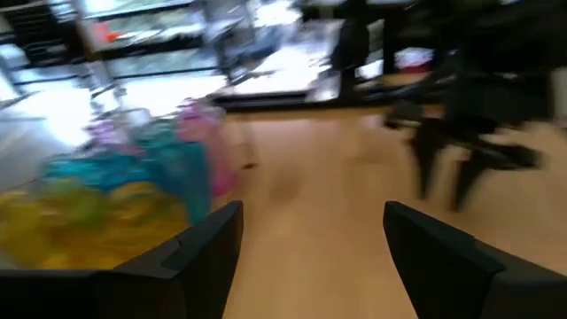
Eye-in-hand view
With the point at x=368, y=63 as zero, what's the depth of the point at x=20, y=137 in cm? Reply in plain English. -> Close to 210.7 cm.
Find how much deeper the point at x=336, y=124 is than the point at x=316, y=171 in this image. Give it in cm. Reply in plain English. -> Around 10.8 cm, I think.
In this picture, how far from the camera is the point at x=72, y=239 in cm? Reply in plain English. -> It's roughly 27.2 cm from the lens.
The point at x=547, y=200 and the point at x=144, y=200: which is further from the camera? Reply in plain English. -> The farther one is the point at x=547, y=200.
